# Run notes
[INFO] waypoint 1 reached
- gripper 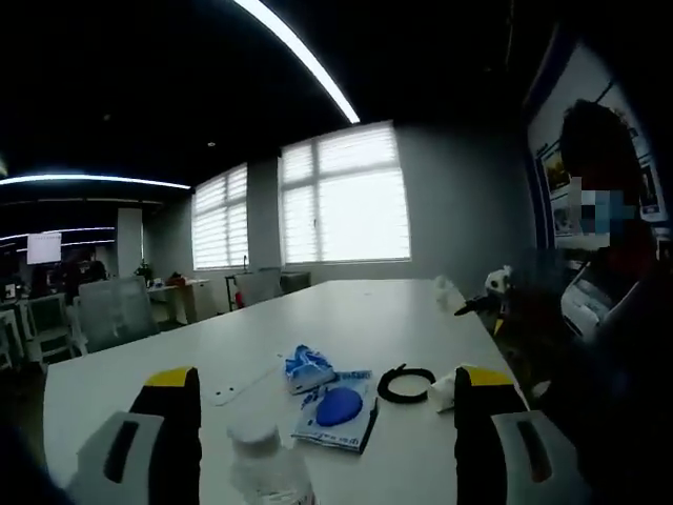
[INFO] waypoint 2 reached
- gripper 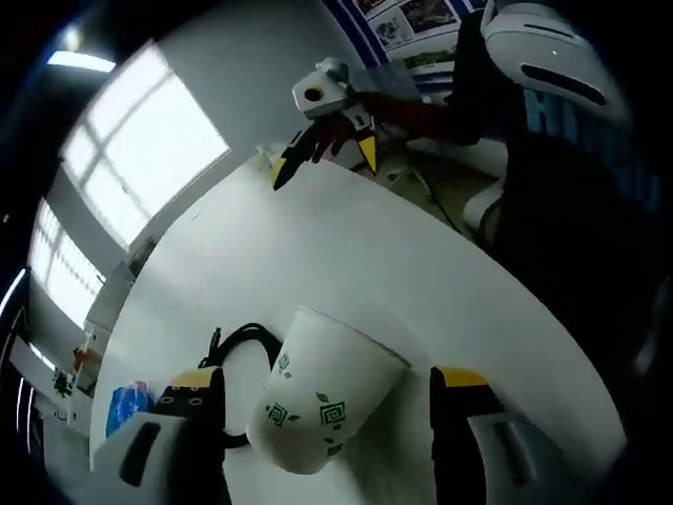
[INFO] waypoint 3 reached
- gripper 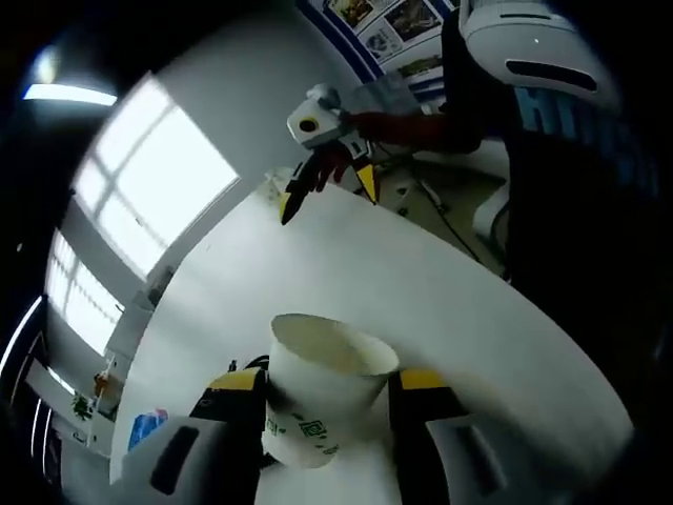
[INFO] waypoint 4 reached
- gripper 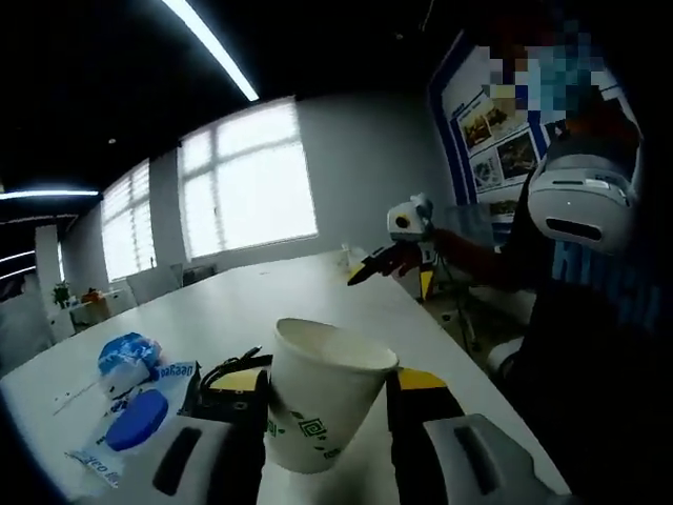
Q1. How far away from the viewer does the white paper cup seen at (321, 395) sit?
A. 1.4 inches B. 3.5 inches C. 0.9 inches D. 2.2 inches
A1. B. 3.5 inches

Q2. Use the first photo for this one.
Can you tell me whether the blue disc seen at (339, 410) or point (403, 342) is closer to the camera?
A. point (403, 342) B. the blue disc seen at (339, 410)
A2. B. the blue disc seen at (339, 410)

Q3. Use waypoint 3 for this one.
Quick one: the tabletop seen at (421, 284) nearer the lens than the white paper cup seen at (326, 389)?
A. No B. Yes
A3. A. No

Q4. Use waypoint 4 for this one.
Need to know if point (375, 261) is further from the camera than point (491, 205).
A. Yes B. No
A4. B. No

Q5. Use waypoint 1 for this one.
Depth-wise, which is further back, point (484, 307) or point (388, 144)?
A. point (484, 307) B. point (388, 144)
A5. B. point (388, 144)

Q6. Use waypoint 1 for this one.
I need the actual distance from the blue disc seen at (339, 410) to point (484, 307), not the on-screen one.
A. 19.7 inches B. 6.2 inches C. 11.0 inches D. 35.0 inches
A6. A. 19.7 inches

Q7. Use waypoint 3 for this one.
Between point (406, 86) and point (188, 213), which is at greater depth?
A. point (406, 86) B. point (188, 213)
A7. B. point (188, 213)

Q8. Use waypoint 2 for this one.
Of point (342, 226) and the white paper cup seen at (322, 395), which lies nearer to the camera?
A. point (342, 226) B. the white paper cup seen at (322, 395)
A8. B. the white paper cup seen at (322, 395)

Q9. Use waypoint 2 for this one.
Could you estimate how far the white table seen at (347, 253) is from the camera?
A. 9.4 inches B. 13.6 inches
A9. A. 9.4 inches

